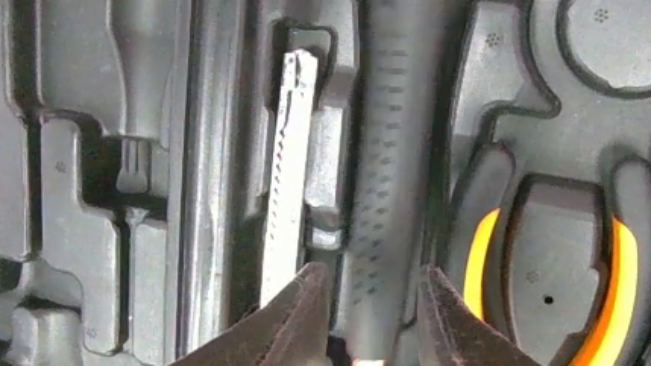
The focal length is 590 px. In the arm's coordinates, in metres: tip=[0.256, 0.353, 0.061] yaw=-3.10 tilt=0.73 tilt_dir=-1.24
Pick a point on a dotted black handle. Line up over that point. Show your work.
Dotted black handle: at (407, 2)
Going straight down, the gripper lands at: (384, 269)
Offset right in the image: about 0.006 m
Offset up in the image: about 0.069 m
Image right, in the arm's axes = (cos(yaw), sin(yaw)) = (cos(-3.10), sin(-3.10)) = (-0.999, -0.042)
Image up, in the arm's axes = (-sin(yaw), cos(yaw)) = (0.042, -0.999)
Move = offset right * image right + offset up * image up = 0.006 * (-0.999, -0.042) + 0.069 * (0.042, -0.999) = (-0.003, -0.069) m
Goal = tip + move = (0.256, 0.353) + (-0.003, -0.069) = (0.253, 0.284) m
Length of the move = sqrt((-0.003)^2 + (-0.069)^2) = 0.069 m
Lined up already (within 0.02 m)? 0.069 >= 0.02, so no
